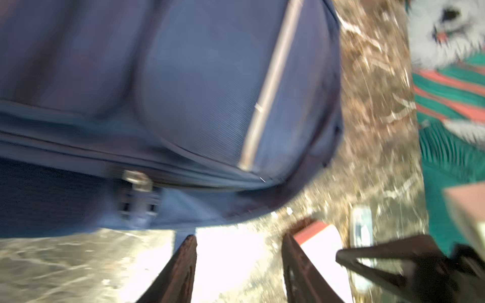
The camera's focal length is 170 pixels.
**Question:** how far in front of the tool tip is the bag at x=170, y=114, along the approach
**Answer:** I'd say 2.7 inches.

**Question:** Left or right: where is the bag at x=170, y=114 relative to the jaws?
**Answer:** Left, that's it.

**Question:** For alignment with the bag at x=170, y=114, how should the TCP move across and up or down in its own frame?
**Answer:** It's 2.0 inches to the left and 1.9 inches up.

